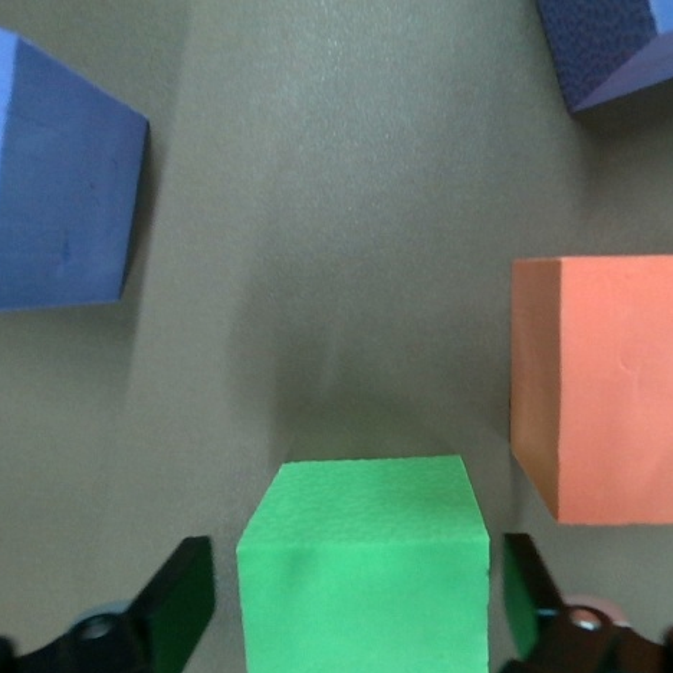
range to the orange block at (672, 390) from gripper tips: 97 millimeters
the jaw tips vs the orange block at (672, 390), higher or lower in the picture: lower
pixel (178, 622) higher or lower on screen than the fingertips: lower
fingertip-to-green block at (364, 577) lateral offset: right by 4 millimeters
